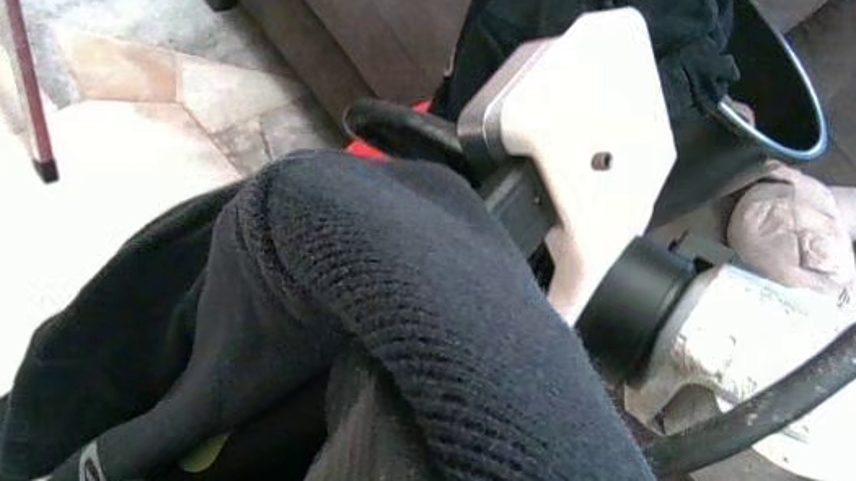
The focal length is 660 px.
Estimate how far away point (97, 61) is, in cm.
104.7
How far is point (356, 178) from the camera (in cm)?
8.2
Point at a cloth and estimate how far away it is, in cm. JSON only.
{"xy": [793, 230], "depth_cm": 93.2}
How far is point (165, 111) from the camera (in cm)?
108.3
